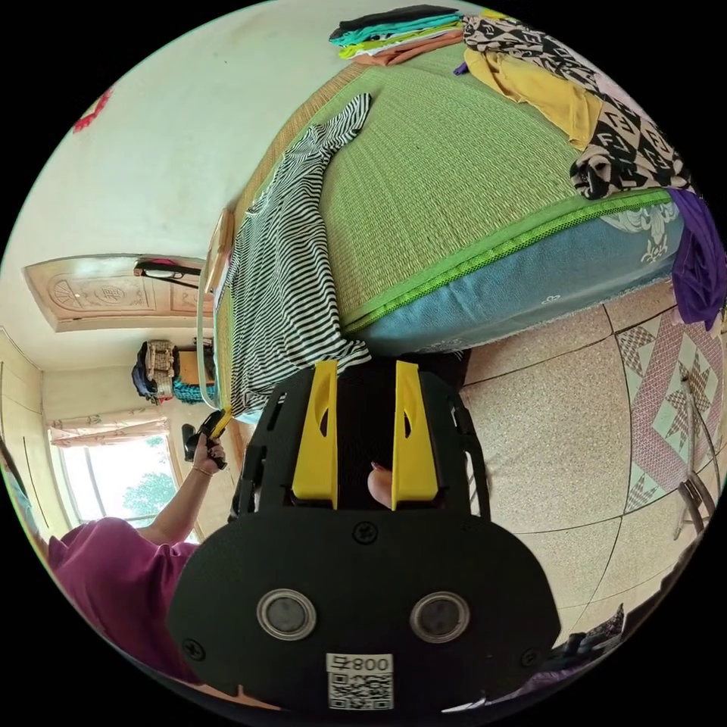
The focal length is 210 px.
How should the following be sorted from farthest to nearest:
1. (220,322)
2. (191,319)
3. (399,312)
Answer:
1. (191,319)
2. (220,322)
3. (399,312)

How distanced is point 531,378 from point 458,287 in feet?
1.681

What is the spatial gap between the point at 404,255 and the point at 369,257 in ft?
0.159

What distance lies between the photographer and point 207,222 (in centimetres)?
78.7

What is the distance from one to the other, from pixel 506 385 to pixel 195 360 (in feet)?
9.085

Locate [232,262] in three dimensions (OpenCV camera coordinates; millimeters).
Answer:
(-509, -417, 686)

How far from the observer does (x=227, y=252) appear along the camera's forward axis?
72.0 centimetres

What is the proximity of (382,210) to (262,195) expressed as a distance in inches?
23.41

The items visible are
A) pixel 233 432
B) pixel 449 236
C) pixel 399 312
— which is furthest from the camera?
pixel 233 432

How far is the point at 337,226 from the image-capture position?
0.881ft

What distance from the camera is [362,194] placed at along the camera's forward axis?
0.764 ft

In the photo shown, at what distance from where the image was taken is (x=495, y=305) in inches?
6.66

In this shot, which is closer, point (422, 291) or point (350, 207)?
point (422, 291)

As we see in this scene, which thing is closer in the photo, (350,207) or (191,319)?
(350,207)

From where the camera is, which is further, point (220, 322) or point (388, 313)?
point (220, 322)

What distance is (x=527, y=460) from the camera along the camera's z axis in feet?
1.592

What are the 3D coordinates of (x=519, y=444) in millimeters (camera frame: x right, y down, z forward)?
(470, 225, 505)

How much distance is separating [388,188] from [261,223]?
0.472 m

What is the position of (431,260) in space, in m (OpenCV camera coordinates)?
(0.062, -0.096, 0.171)

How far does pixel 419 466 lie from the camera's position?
67mm

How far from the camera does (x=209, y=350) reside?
77.73 inches

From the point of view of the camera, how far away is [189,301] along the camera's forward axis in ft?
4.707

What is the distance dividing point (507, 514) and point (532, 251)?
78.4cm
